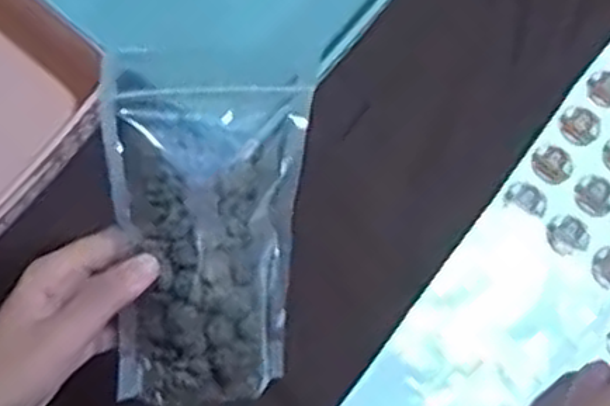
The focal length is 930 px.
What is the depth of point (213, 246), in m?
0.421
